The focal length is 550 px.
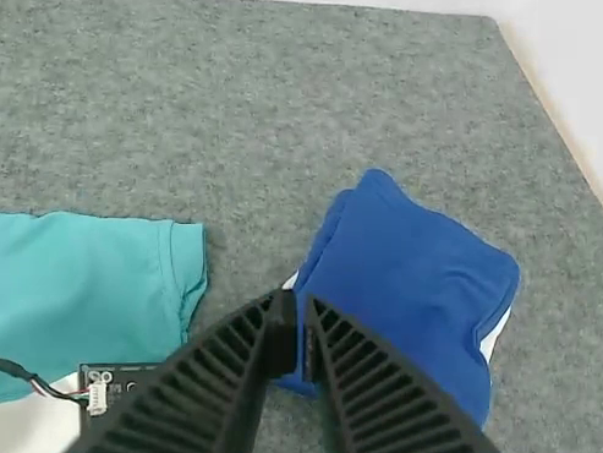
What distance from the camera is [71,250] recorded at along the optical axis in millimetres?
357

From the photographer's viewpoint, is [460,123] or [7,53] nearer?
[7,53]

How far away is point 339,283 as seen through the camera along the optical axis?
370mm

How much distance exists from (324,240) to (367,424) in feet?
0.98

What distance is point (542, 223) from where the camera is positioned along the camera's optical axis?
496 millimetres

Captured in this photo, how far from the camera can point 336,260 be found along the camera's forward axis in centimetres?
37.6

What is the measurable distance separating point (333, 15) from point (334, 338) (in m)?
0.52

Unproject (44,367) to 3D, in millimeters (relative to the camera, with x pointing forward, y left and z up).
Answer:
(331, 148, -81)

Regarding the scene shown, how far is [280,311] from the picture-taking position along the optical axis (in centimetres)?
12.9

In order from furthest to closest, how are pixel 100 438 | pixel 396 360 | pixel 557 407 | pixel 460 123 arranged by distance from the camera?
1. pixel 460 123
2. pixel 557 407
3. pixel 396 360
4. pixel 100 438

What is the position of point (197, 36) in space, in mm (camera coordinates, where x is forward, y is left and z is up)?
(514, 96, 176)

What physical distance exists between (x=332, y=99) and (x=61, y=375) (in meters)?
0.32

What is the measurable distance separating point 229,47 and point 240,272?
23.3 centimetres

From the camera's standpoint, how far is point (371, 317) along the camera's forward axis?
371 millimetres

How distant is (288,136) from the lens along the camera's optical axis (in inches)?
18.82

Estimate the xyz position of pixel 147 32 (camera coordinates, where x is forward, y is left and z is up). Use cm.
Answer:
(50.1, 13.7, 17.4)

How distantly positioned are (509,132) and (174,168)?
335 millimetres

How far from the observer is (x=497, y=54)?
2.018 feet

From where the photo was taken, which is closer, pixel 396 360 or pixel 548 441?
pixel 396 360

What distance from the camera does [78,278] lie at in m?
0.35

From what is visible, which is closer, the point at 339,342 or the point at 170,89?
the point at 339,342

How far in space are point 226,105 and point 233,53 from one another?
67 mm

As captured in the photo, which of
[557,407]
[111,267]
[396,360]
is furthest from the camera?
[557,407]
